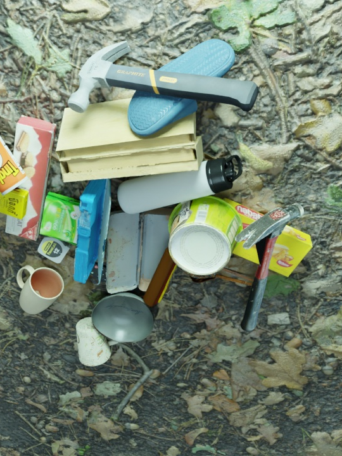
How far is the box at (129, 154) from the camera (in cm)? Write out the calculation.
Edge pixels: (55, 152), (199, 136)
True size parallel to the image plane ≈ 26.5 cm
Apparent size = sqrt((199 - 55)^2 + (152 - 136)^2) = 145 px
Focal length ≈ 580 px
Depth = focal length * true size / apparent size = 580 * 26.5 / 145 = 106.0 cm
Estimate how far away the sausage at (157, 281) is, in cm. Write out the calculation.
Edge pixels: (170, 257), (148, 306)
True size parallel to the image plane ≈ 11.7 cm
Apparent size = sqrt((170 - 148)^2 + (306 - 257)^2) = 54 px
Depth = focal length * true size / apparent size = 580 * 11.7 / 54 = 125.7 cm
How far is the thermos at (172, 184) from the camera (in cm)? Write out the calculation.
Edge pixels: (117, 199), (242, 168)
True size parallel to the image plane ≈ 24.9 cm
Apparent size = sqrt((242 - 117)^2 + (199 - 168)^2) = 129 px
Depth = focal length * true size / apparent size = 580 * 24.9 / 129 = 112.0 cm
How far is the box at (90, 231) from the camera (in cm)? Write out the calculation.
Edge pixels: (95, 179), (84, 283)
True size parallel to the image plane ≈ 21.4 cm
Apparent size = sqrt((95 - 84)^2 + (283 - 179)^2) = 105 px
Depth = focal length * true size / apparent size = 580 * 21.4 / 105 = 118.2 cm
